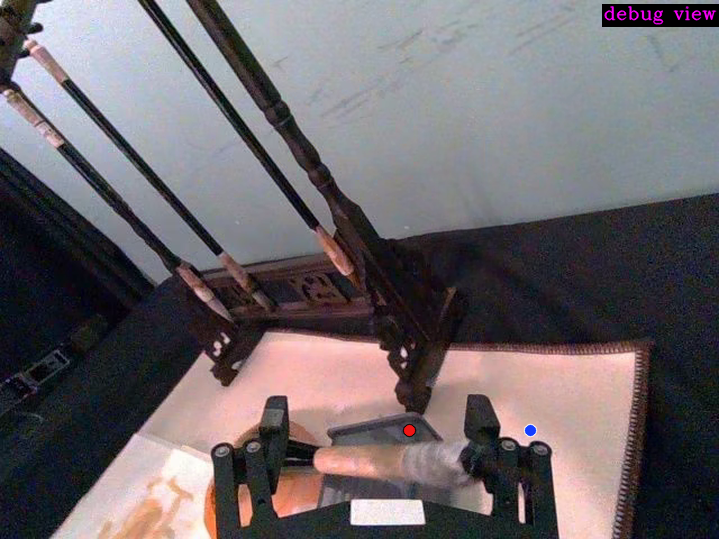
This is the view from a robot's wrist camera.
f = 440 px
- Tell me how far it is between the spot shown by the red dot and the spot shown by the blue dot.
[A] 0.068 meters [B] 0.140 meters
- A
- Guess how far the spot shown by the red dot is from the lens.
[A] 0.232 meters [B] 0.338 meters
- A
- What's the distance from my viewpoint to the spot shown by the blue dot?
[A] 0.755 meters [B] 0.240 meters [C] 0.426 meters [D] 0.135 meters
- B
